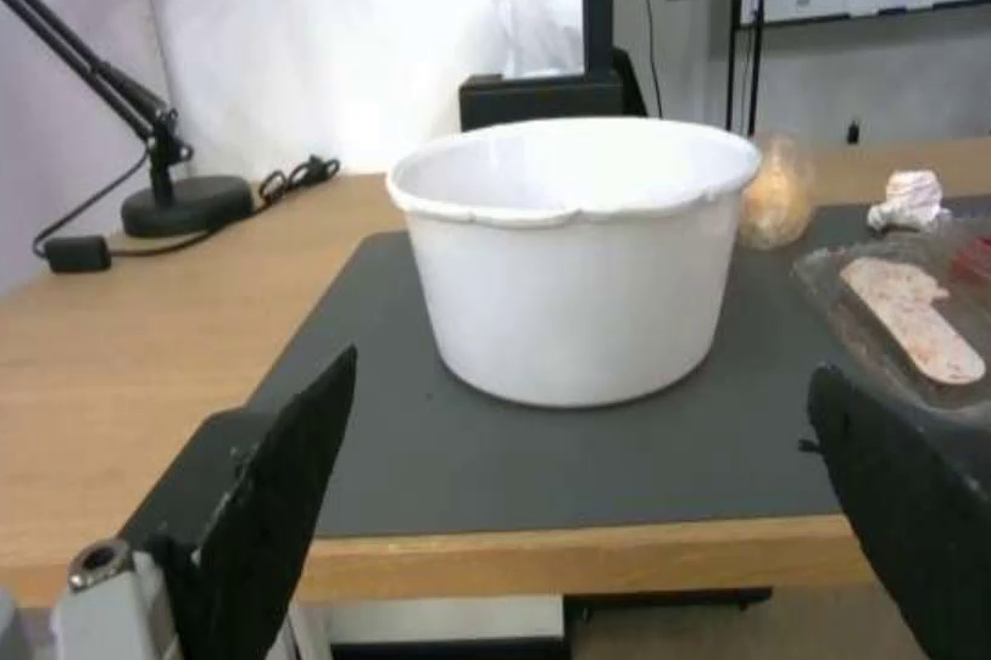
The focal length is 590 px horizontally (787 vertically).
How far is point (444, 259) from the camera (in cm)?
32.4
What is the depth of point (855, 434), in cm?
10.9
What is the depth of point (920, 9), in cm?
260.7
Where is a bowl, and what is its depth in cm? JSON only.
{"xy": [573, 239], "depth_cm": 29.1}
